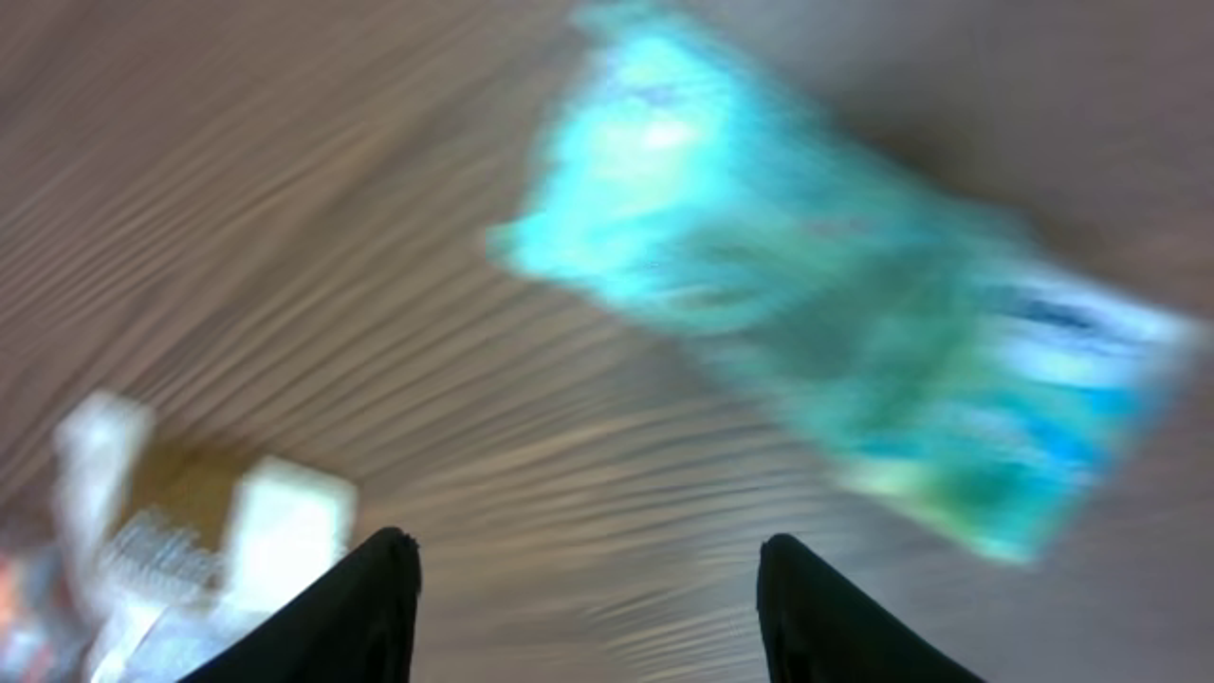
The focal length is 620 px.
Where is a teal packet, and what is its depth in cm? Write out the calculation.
Location: (723, 221)
Endpoints: (554, 123), (1110, 458)
Size in pixels = sqrt((1110 - 554)^2 + (458 - 123)^2) = 649 px
Physical size: about 19.0 cm
Depth = focal length * physical size / size in pixels = 620 * 19.0 / 649 = 18.2 cm
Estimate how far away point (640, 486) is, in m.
0.224
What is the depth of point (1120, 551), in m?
0.184
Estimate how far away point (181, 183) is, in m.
0.238
